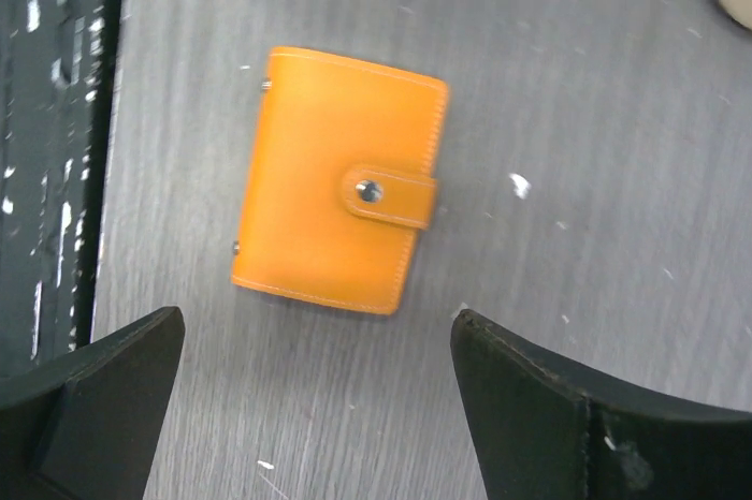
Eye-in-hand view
Is the card holder at (338, 203)'s width under 180 mm? Write 1 for yes and 0 for no.
1

